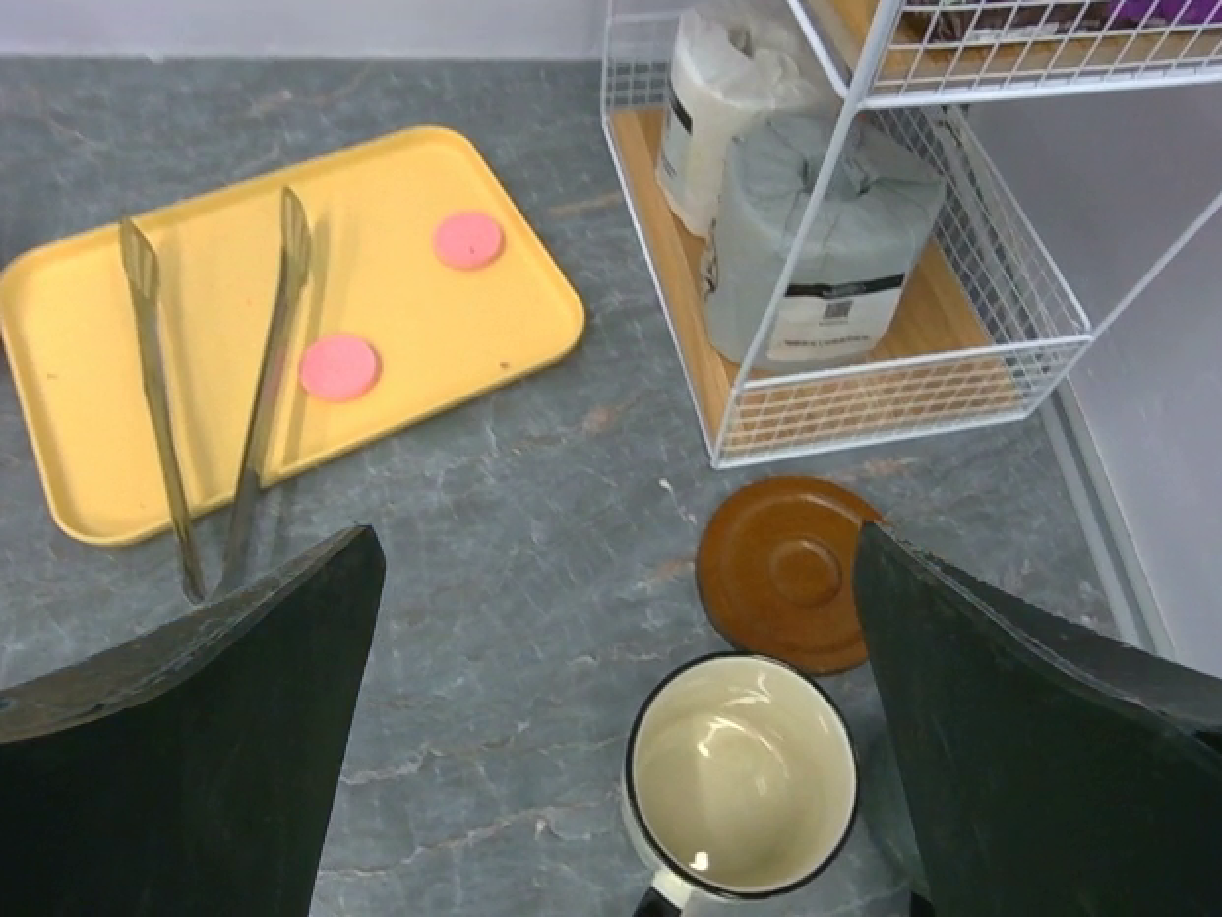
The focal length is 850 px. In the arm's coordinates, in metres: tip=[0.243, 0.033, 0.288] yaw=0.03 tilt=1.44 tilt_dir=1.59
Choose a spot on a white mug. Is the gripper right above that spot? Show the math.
White mug: at (742, 754)
Where the gripper would land: (595, 809)
Error right in the picture: about 0.069 m
Error up in the picture: about 0.022 m
Picture right, in the arm's axes = (cos(yaw), sin(yaw)) = (cos(0.03), sin(0.03)) = (1.000, 0.030)
Picture up, in the arm's axes = (-sin(yaw), cos(yaw)) = (-0.030, 1.000)
Move = error right * picture right + error up * picture up = 0.069 * (1.000, 0.030) + 0.022 * (-0.030, 1.000) = (0.068, 0.024) m
Target = tip + move = (0.243, 0.033) + (0.068, 0.024) = (0.311, 0.057) m
Length of the move = sqrt(0.068^2 + 0.024^2) = 0.072 m
Lined up (within 0.02 m)? 0.072 >= 0.02, so no
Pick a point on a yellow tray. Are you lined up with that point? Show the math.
Yellow tray: at (465, 327)
Where the gripper would land: (595, 809)
Error right in the picture: about -0.081 m
Error up in the picture: about 0.272 m
Picture right, in the arm's axes = (cos(yaw), sin(yaw)) = (cos(0.03), sin(0.03)) = (1.000, 0.030)
Picture up, in the arm's axes = (-sin(yaw), cos(yaw)) = (-0.030, 1.000)
Move = error right * picture right + error up * picture up = -0.081 * (1.000, 0.030) + 0.272 * (-0.030, 1.000) = (-0.089, 0.270) m
Target = tip + move = (0.243, 0.033) + (-0.089, 0.270) = (0.154, 0.303) m
Length of the move = sqrt((-0.089)^2 + 0.270^2) = 0.284 m
Lined up (within 0.02 m)? 0.284 >= 0.02, so no
